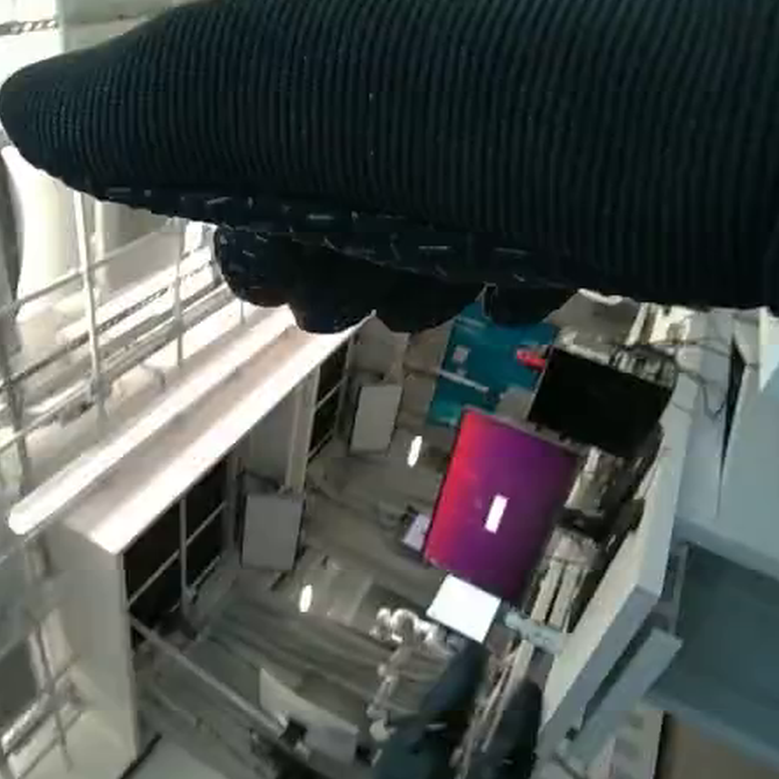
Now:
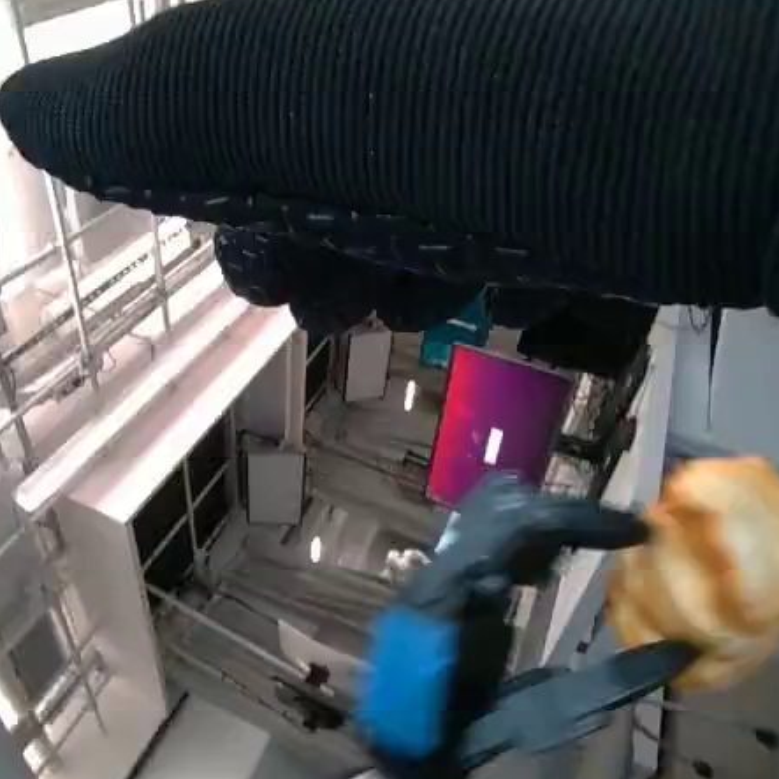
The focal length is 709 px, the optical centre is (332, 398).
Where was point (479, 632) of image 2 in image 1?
moved
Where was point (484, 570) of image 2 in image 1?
moved
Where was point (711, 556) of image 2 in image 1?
moved
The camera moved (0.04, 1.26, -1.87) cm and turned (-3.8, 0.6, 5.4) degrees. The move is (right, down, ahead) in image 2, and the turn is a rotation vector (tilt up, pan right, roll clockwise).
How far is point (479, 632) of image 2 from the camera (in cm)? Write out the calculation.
In image 1: it moved, so can't triangulate
Depth by eye ≈ 25.4 cm
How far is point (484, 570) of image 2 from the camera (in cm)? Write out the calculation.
In image 1: it moved, so can't triangulate
Depth by eye ≈ 25.0 cm
